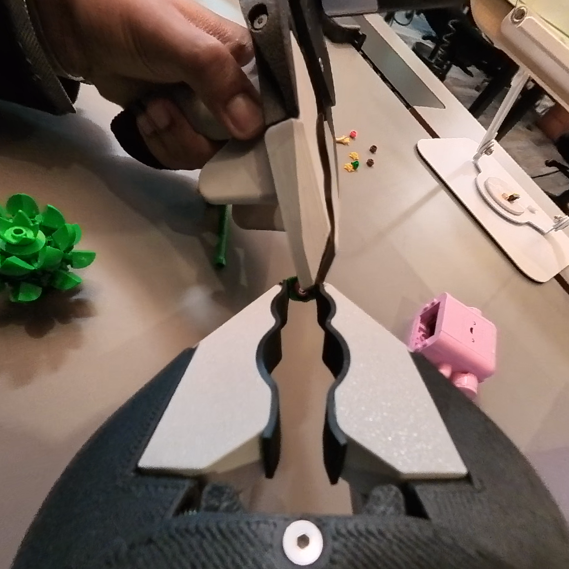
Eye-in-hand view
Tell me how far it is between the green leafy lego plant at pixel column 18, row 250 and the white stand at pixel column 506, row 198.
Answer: roughly 47.2 cm
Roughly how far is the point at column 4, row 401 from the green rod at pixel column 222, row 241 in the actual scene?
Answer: About 13.5 cm, straight-line.
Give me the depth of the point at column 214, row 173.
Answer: Its depth is about 16.0 cm.
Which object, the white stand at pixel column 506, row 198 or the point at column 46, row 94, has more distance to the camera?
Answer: The white stand at pixel column 506, row 198, I'd say.
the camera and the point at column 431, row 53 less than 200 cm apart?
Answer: No.
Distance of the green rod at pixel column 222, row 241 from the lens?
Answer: Roughly 22.1 cm.
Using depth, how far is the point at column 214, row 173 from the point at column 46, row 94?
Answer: Close to 11.3 cm.
